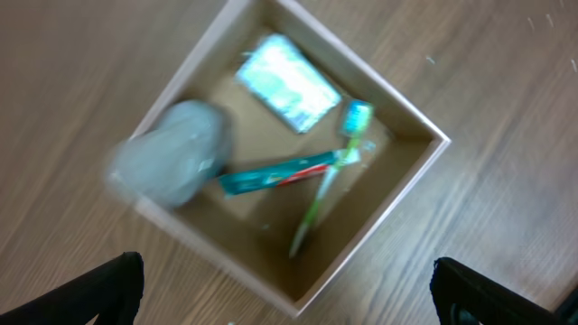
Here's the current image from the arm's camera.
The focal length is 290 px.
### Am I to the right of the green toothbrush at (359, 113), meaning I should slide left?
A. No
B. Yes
A

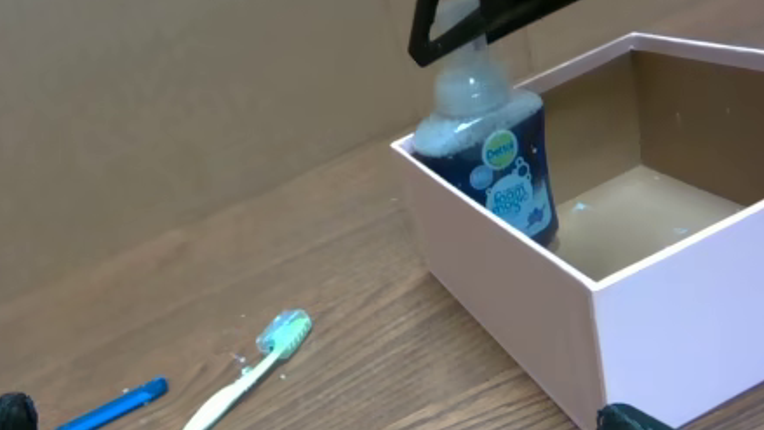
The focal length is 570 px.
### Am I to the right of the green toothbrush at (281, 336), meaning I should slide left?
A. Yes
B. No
A

